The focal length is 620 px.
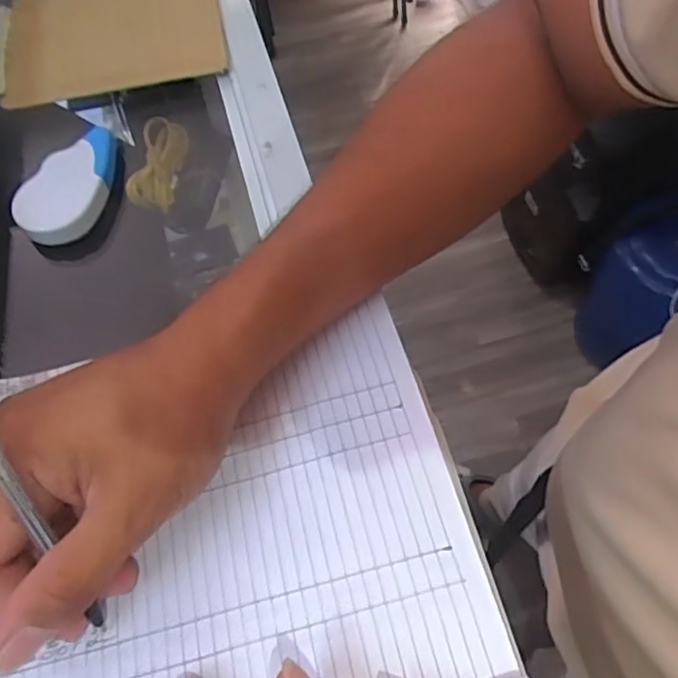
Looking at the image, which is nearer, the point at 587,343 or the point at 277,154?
the point at 277,154

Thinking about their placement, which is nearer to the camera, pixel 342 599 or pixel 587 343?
pixel 342 599

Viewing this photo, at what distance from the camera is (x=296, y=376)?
0.972 feet

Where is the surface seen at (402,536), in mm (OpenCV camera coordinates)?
(26, 80, 255)

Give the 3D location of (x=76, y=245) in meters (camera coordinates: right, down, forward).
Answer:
(-0.157, -0.056, 0.364)

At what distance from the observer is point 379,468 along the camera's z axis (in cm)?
27.0

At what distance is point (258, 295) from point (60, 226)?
159mm

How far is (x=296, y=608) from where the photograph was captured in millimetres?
243

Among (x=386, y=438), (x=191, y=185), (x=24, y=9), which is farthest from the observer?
(x=191, y=185)

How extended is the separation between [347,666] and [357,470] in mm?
75

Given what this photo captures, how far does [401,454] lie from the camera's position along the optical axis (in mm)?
272

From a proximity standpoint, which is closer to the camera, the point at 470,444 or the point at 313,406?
the point at 313,406

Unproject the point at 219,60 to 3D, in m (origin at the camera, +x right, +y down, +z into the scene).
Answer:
(-0.082, -0.191, 0.416)

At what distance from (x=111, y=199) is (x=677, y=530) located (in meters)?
0.34

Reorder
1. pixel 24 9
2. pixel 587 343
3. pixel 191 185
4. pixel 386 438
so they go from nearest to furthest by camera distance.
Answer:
pixel 386 438 < pixel 24 9 < pixel 191 185 < pixel 587 343

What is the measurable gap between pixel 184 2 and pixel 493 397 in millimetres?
1143

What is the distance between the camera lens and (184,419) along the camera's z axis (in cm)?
23.3

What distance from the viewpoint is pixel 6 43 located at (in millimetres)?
435

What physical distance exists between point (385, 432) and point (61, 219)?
0.22 meters

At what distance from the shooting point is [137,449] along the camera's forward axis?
0.723 ft

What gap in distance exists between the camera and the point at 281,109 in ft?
1.30

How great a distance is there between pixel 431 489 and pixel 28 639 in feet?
0.52

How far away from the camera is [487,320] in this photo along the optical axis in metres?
1.51
